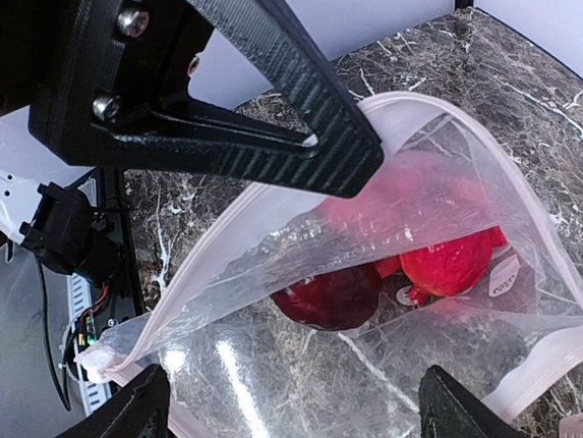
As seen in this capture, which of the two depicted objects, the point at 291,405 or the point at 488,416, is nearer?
the point at 488,416

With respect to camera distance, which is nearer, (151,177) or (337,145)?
(337,145)

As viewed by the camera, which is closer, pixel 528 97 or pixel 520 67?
pixel 528 97

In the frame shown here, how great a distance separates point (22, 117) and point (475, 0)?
0.846m

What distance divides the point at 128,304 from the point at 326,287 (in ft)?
0.916

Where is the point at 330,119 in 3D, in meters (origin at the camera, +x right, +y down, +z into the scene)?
(0.008, -0.021, 0.073)

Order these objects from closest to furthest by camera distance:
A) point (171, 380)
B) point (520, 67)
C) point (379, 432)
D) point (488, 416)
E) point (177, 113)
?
point (488, 416) < point (177, 113) < point (379, 432) < point (171, 380) < point (520, 67)

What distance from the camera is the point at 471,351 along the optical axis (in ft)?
0.904

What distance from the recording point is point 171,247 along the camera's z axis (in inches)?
16.48

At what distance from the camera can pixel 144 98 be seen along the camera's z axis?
0.080 m

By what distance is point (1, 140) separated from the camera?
1.379 feet

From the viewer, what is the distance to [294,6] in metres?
0.447

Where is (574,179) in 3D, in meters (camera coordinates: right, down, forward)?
(0.336, -0.044, 0.318)

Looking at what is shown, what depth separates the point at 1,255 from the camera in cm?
51.8

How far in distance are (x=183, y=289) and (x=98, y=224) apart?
433 millimetres

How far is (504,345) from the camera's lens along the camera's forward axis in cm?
26.8

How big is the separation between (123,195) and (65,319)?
20.5 centimetres

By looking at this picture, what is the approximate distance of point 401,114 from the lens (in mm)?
77

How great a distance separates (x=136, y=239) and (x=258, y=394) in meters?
0.262

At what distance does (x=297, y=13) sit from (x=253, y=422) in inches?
20.74

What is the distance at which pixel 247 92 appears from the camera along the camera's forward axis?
53.5cm

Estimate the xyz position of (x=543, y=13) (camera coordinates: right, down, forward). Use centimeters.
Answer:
(42.0, -33.8, 40.2)

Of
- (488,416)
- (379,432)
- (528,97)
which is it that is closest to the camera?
(488,416)
